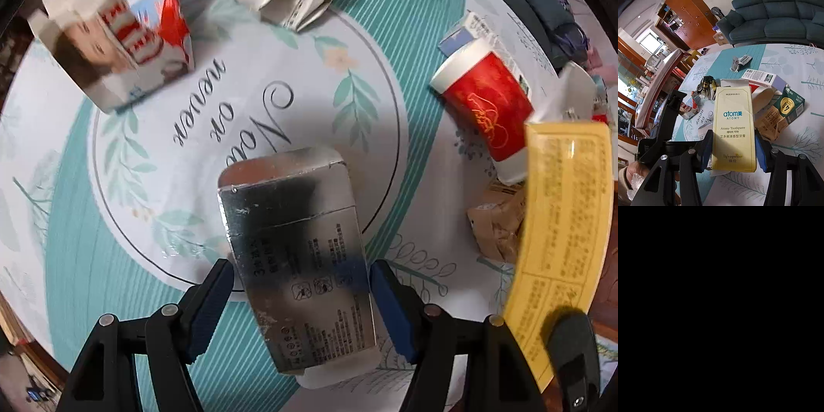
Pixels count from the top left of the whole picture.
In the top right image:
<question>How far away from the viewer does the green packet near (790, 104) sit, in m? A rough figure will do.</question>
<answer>0.15 meters</answer>
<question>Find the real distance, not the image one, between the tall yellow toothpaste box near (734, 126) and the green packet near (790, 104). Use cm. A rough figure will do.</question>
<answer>11 centimeters</answer>
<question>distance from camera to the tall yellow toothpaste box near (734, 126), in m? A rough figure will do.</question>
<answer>0.11 meters</answer>
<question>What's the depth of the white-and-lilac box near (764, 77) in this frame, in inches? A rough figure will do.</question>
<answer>8 inches</answer>
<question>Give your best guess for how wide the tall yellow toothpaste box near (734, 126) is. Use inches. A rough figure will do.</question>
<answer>2 inches</answer>
